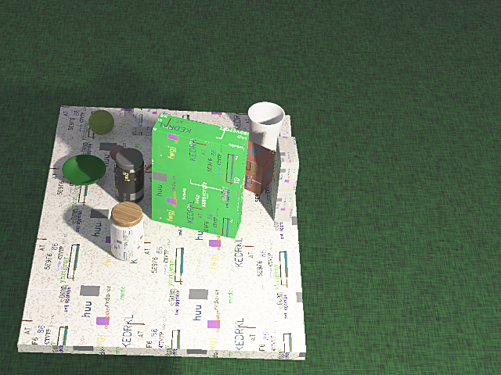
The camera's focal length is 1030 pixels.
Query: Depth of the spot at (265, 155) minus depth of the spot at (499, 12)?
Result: About -221 centimeters.
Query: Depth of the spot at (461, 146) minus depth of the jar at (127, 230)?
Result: About 174 centimeters.
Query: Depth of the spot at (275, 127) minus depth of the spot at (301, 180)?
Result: About -124 centimeters.
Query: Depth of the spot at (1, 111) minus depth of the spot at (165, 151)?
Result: About 169 centimeters.
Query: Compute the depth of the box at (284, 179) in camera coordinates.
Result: About 231 centimeters.
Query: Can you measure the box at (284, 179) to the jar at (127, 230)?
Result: About 37 centimeters.
